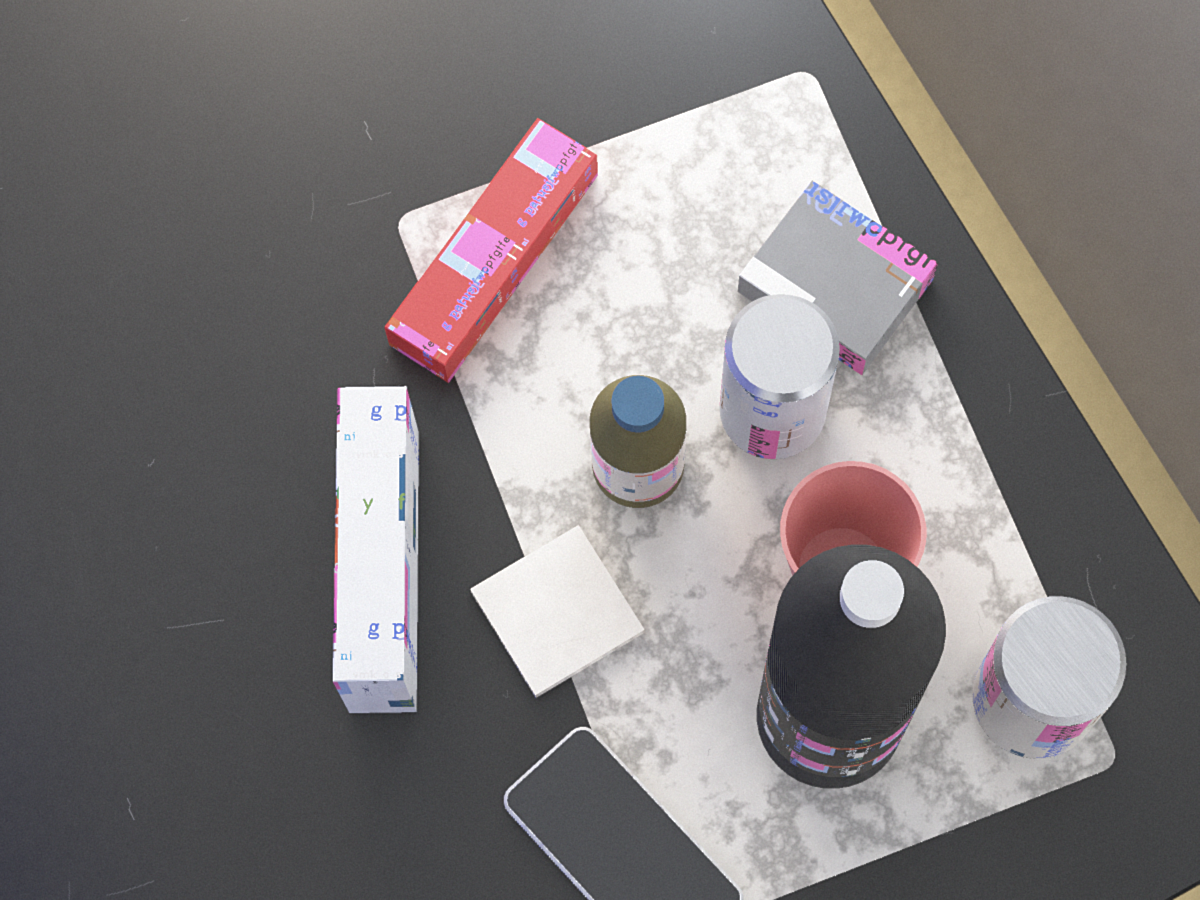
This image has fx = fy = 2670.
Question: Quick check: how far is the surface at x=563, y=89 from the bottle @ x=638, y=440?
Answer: The bottle @ x=638, y=440 lies at a distance from the surface at x=563, y=89 of about 0.29 m.

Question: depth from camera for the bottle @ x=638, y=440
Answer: The bottle @ x=638, y=440 lies at roughly 1.54 m from the camera.

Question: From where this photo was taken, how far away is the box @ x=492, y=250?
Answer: In camera coordinates, the box @ x=492, y=250 has a depth of 1.65 m.

